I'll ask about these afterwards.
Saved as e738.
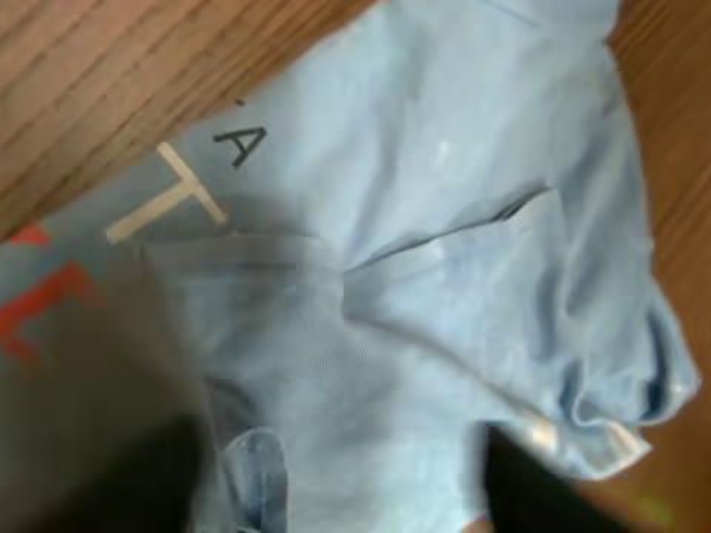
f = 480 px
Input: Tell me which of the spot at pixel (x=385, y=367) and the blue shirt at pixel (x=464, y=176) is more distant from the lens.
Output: I think the blue shirt at pixel (x=464, y=176).
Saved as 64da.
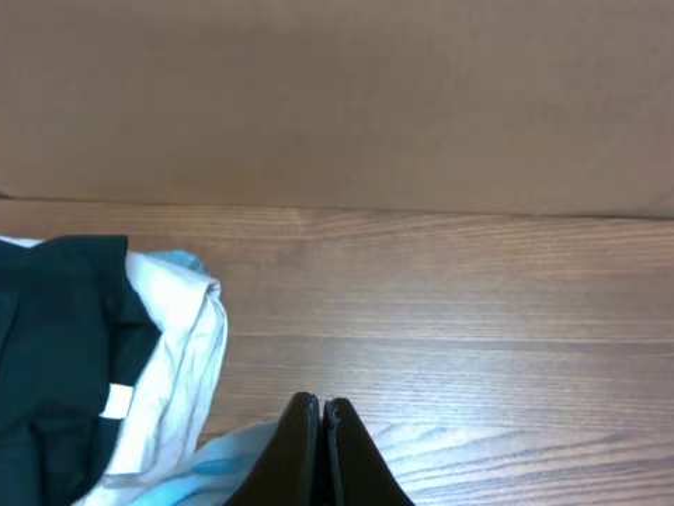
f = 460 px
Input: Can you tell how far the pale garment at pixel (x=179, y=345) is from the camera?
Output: I'd say 440 millimeters.
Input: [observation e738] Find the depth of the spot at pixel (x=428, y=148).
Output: 164 millimeters or so.
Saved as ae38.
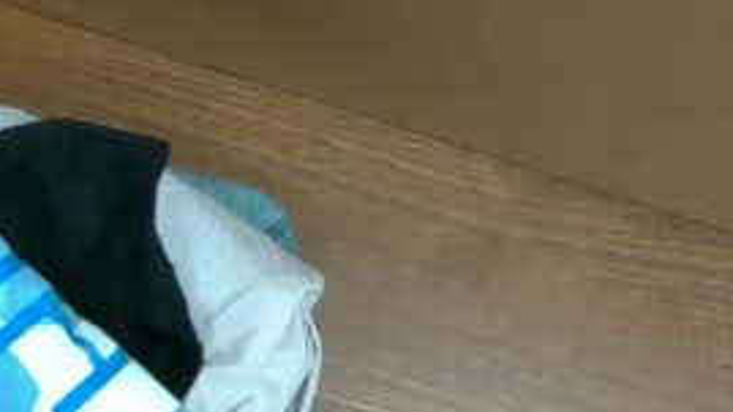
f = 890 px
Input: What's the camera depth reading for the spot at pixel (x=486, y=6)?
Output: Its depth is about 389 millimeters.
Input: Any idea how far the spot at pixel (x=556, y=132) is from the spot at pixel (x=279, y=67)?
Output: 156 millimeters or so.
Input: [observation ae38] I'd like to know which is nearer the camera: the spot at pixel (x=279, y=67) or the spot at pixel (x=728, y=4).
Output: the spot at pixel (x=728, y=4)
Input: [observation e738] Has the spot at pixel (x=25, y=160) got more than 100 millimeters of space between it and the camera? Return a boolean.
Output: true
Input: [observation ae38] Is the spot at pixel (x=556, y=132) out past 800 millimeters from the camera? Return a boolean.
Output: false
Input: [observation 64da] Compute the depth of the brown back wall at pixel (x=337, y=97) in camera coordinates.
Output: The depth is 374 millimeters.
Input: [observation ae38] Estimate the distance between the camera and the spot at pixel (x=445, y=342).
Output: Somewhere near 492 millimeters.
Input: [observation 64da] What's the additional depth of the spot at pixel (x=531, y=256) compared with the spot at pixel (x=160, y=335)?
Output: That's about 130 millimeters.
